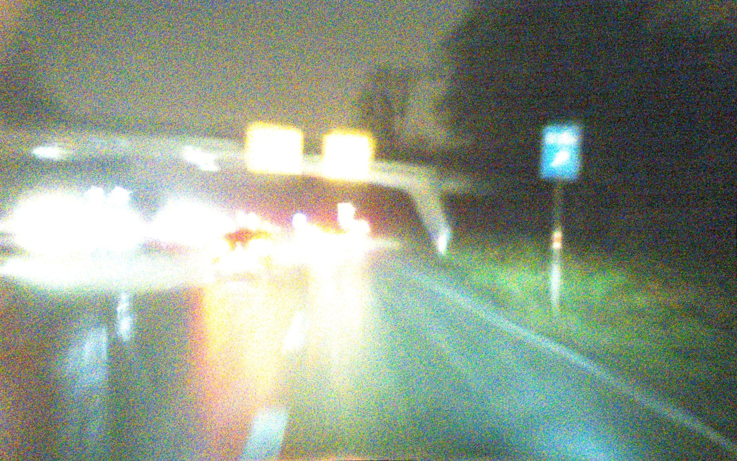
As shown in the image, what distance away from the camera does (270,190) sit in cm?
4419

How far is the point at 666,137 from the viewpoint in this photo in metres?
13.0

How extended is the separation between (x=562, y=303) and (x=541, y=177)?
268 centimetres

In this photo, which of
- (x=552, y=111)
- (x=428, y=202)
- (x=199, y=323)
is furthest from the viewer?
(x=428, y=202)

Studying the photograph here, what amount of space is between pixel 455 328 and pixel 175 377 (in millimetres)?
4645

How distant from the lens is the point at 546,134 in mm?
11416

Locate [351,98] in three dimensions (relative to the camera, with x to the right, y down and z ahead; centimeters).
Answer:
(-173, -901, 4566)

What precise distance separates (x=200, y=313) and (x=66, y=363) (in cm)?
404

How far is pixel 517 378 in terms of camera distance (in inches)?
257

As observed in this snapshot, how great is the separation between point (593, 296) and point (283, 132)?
33.7 metres

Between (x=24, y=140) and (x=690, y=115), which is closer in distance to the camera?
(x=690, y=115)

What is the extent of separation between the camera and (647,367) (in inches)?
272

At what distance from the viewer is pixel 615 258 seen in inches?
656

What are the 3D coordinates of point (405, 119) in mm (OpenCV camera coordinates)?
(2351, -7632, 46378)

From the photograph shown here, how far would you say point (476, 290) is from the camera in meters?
15.7

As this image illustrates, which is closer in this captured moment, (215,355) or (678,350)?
(215,355)

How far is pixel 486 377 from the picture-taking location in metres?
6.52

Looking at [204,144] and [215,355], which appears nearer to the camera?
[215,355]

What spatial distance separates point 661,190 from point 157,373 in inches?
425

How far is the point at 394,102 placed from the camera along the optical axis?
46115 millimetres

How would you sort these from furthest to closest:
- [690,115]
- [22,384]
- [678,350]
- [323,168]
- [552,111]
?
[323,168] > [690,115] > [552,111] > [678,350] > [22,384]

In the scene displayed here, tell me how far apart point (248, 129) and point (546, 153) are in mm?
34426

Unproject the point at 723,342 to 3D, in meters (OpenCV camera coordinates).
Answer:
(4.65, 1.48, 8.27)
